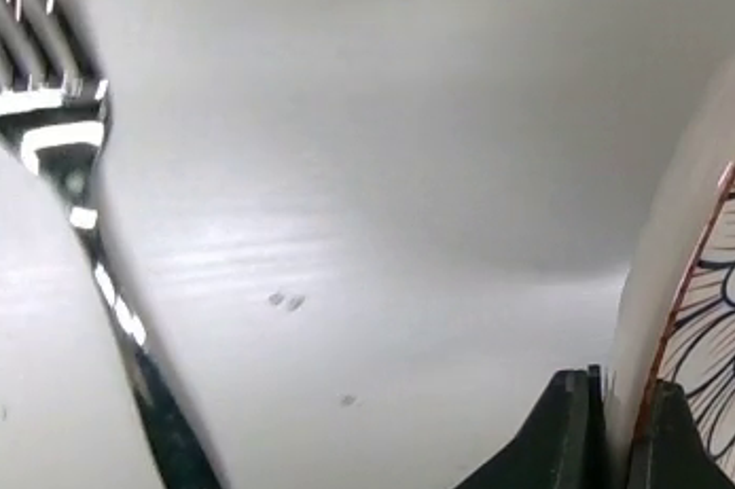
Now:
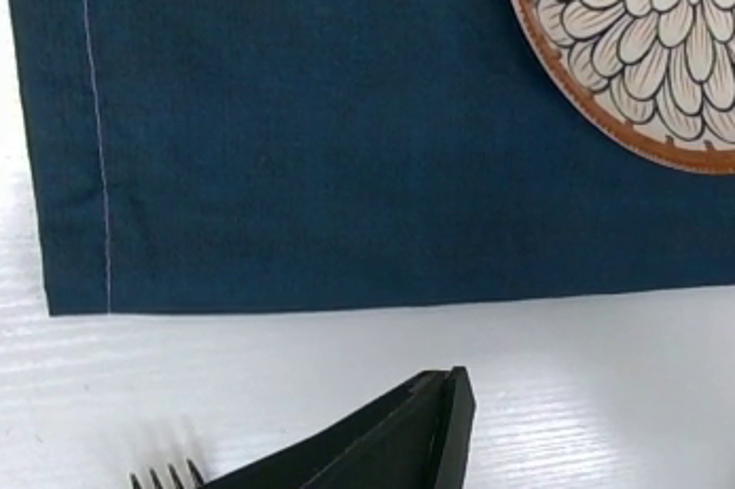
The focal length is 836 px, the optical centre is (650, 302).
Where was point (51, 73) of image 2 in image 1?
out of view
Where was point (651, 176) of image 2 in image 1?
out of view
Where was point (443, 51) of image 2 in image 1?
out of view
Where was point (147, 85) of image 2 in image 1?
out of view
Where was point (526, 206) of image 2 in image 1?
out of view
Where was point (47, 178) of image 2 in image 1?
out of view
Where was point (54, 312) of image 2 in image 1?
out of view
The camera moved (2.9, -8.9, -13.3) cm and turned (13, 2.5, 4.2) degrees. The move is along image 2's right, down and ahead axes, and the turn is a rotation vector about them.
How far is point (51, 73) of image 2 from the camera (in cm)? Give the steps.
In image 1: out of view, so can't triangulate
Depth by eye ≈ 27.6 cm
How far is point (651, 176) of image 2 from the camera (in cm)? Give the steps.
In image 1: out of view, so can't triangulate
Depth by eye ≈ 39.2 cm
